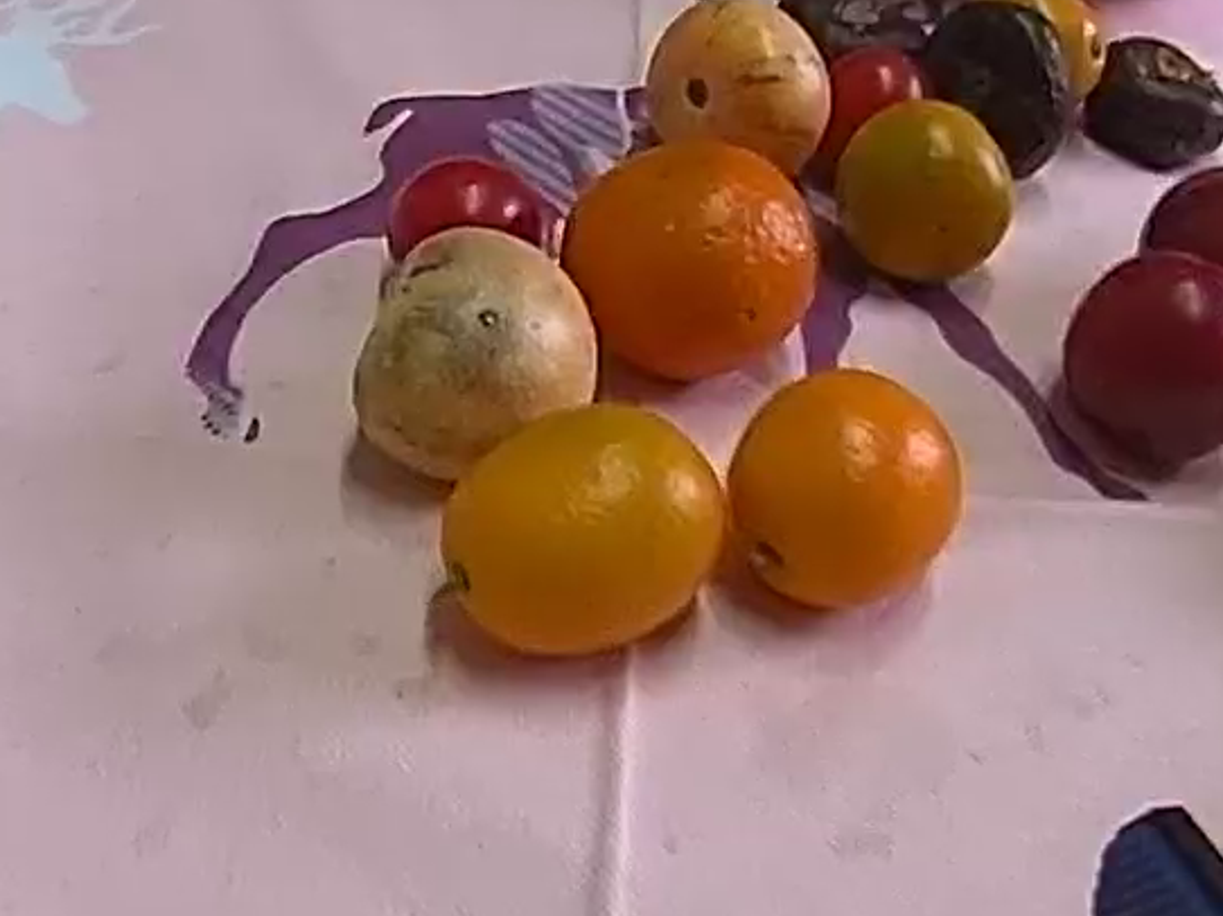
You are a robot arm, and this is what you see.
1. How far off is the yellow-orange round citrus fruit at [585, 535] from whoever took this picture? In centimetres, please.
Approximately 19.4 cm
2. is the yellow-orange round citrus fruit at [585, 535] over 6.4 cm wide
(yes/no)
No
